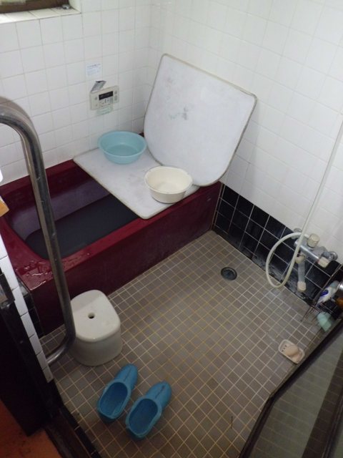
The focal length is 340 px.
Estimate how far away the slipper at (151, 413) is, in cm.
149.5
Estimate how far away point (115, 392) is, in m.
1.488
